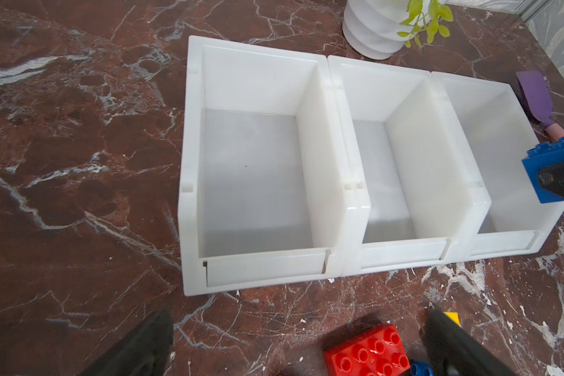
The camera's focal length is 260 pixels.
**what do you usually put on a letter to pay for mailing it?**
a postage stamp

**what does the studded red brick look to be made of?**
hard plastic

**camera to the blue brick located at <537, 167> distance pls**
22 centimetres.

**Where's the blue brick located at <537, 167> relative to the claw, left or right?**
Right.

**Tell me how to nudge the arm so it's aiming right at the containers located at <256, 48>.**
Left 3 centimetres, up 8 centimetres.

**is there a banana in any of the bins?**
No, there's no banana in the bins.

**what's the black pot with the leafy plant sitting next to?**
The pot is actually white, and it's by the back edge of the row of bins.

